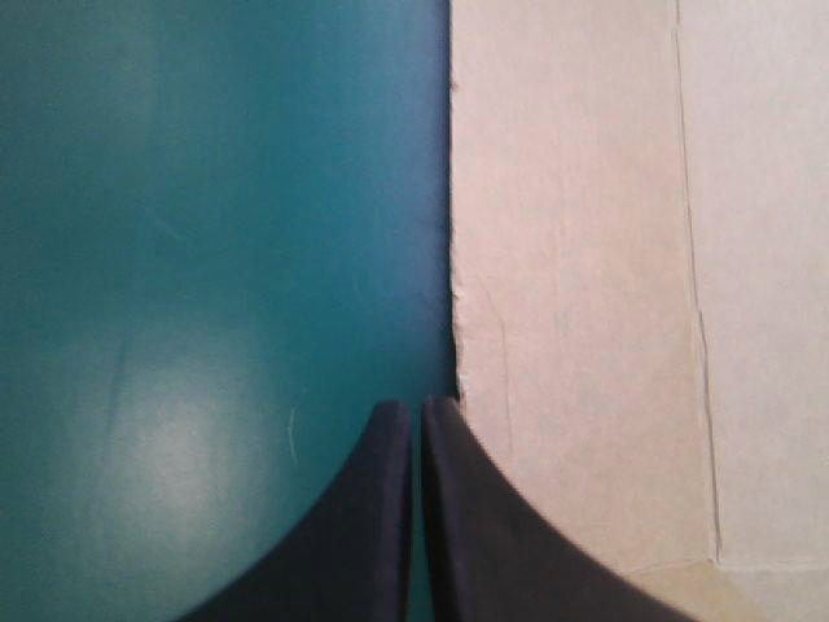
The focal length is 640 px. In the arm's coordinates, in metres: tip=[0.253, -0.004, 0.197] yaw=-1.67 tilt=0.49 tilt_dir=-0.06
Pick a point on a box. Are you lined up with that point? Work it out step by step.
Box: at (583, 287)
Going straight down, the gripper lands at: (421, 403)
Gap right in the image ≈ 0.063 m
Gap up in the image ≈ 0.042 m
Image right, in the arm's axes = (cos(yaw), sin(yaw)) = (cos(-1.67), sin(-1.67)) = (-0.099, -0.995)
Image up, in the arm's axes = (-sin(yaw), cos(yaw)) = (0.995, -0.099)
Move = gap right × image right + gap up × image up = 0.063 × (-0.099, -0.995) + 0.042 × (0.995, -0.099) = (0.036, -0.067) m
Goal = tip + move = (0.253, -0.004) + (0.036, -0.067) = (0.289, -0.071) m
Distance to move = √(0.036² + (-0.067)²) = 0.076 m
Lined up (within 0.02 m)? 0.076 ≥ 0.02, so no
